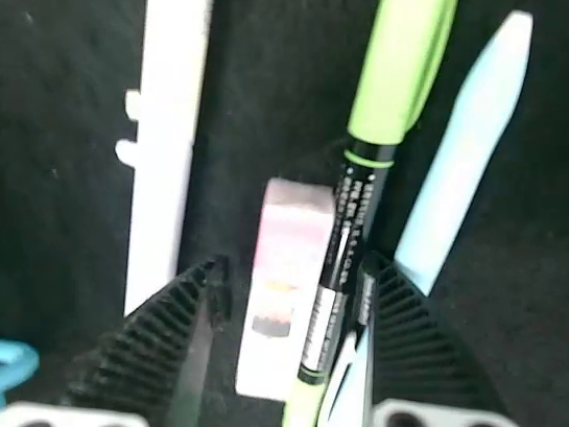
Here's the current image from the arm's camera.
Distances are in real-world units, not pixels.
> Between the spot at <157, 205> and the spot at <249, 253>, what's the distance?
approx. 31 millimetres
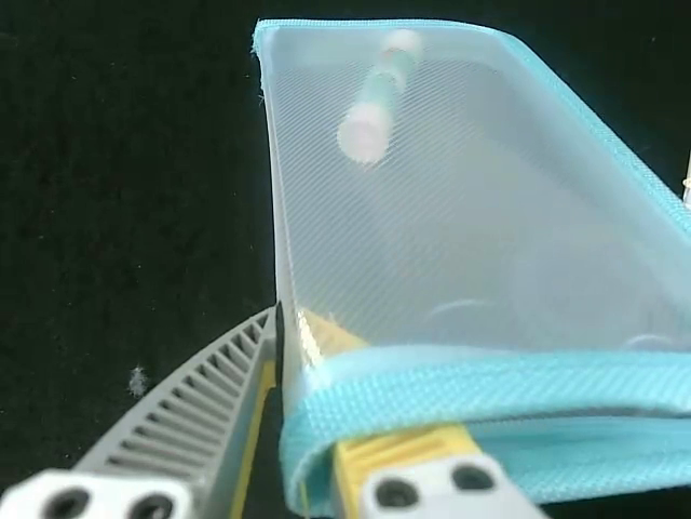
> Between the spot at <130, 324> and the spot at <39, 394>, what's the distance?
approx. 49 millimetres
